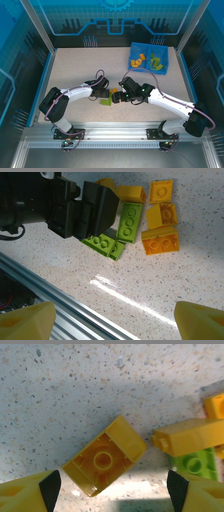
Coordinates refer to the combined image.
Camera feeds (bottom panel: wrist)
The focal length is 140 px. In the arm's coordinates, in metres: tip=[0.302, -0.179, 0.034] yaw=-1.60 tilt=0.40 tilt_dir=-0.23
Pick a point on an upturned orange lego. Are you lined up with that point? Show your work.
Upturned orange lego: pixel (105, 461)
Spot straight below the gripper: (113, 476)
Gap right in the picture ~ -0.005 m
Gap up in the picture ~ 0.009 m
Picture right, in the arm's axes = (cos(yaw), sin(yaw)) = (cos(-1.60), sin(-1.60)) = (-0.029, -1.000)
Picture up, in the arm's axes = (-sin(yaw), cos(yaw)) = (1.000, -0.029)
Move = gap right * picture right + gap up * picture up = -0.005 * (-0.029, -1.000) + 0.009 * (1.000, -0.029) = (0.009, 0.005) m
Goal = tip + move = (0.302, -0.179) + (0.009, 0.005) = (0.311, -0.174) m
Length of the move = sqrt(0.009**2 + 0.005**2) = 0.010 m
Lined up (within 0.02 m)? 0.010 < 0.02, so yes
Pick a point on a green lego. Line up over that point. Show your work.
Green lego: pixel (196, 464)
Spot straight below the gripper: (113, 476)
Gap right in the picture ~ 0.070 m
Gap up in the picture ~ 0.002 m
Picture right, in the arm's axes = (cos(yaw), sin(yaw)) = (cos(-1.60), sin(-1.60)) = (-0.029, -1.000)
Picture up, in the arm's axes = (-sin(yaw), cos(yaw)) = (1.000, -0.029)
Move = gap right * picture right + gap up * picture up = 0.070 * (-0.029, -1.000) + 0.002 * (1.000, -0.029) = (0.000, -0.070) m
Goal = tip + move = (0.302, -0.179) + (0.000, -0.070) = (0.302, -0.249) m
Length of the move = sqrt(0.000**2 + (-0.070)**2) = 0.070 m
Already lined up (within 0.02 m)? 0.070 >= 0.02, so no
